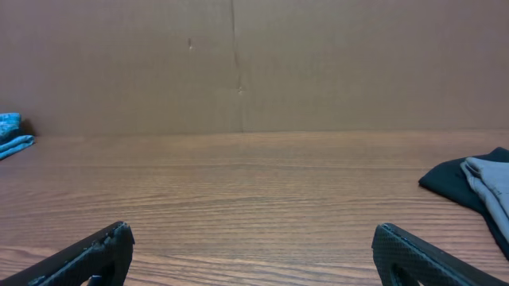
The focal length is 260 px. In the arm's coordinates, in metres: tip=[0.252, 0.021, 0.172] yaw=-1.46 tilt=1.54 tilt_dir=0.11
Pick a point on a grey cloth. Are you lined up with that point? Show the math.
Grey cloth: pixel (487, 173)
Where the gripper would land if it went straight down: below the image
Error right in the image ≈ 0.320 m
Error up in the image ≈ 0.237 m
Image right, in the arm's axes = (cos(yaw), sin(yaw)) = (cos(-1.46), sin(-1.46)) = (0.111, -0.994)
Image up, in the arm's axes = (-sin(yaw), cos(yaw)) = (0.994, 0.111)
Move = error right * image right + error up * image up = 0.320 * (0.111, -0.994) + 0.237 * (0.994, 0.111) = (0.271, -0.292) m
Goal = tip + move = (0.252, 0.021) + (0.271, -0.292) = (0.523, -0.271) m
Distance to move = sqrt(0.271^2 + (-0.292)^2) = 0.398 m
Lined up (within 0.02 m)? 0.398 >= 0.02, so no
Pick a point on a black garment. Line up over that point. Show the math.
Black garment: pixel (444, 179)
Where the gripper would land if it went straight down: below the image
Error right in the image ≈ 0.284 m
Error up in the image ≈ 0.261 m
Image right, in the arm's axes = (cos(yaw), sin(yaw)) = (cos(-1.46), sin(-1.46)) = (0.111, -0.994)
Image up, in the arm's axes = (-sin(yaw), cos(yaw)) = (0.994, 0.111)
Move = error right * image right + error up * image up = 0.284 * (0.111, -0.994) + 0.261 * (0.994, 0.111) = (0.291, -0.253) m
Goal = tip + move = (0.252, 0.021) + (0.291, -0.253) = (0.543, -0.232) m
Distance to move = sqrt(0.291^2 + (-0.253)^2) = 0.386 m
Lined up before the move (within 0.02 m)? 0.386 >= 0.02, so no
